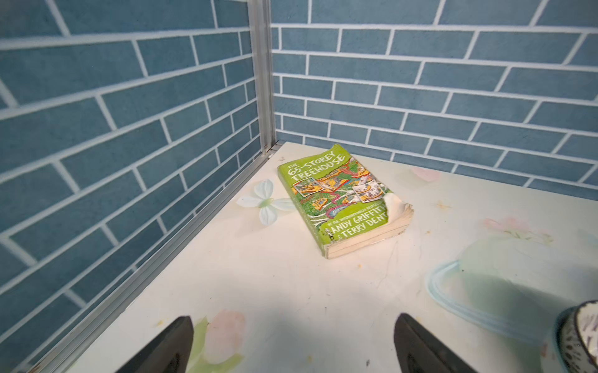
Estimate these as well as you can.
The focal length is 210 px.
Compare the point at [88, 246] with the point at [120, 357]: which one is closer to the camera?
=> Of the point at [88, 246] and the point at [120, 357], the lower depth value goes to the point at [120, 357].
Which is nearer in depth, the point at [423, 270] or the point at [315, 113]?
=> In this photo, of the point at [423, 270] and the point at [315, 113], the one closer to the camera is the point at [423, 270].
Range to the point at [74, 346]?
=> The depth of the point at [74, 346] is 20.3 centimeters.
What's the z-distance of the point at [450, 341] from the camera?
=> From where the picture was taken, the point at [450, 341] is about 20.1 centimeters away.
Give me the depth of the point at [541, 20].
=> The point at [541, 20] lies at roughly 30.0 centimeters from the camera.
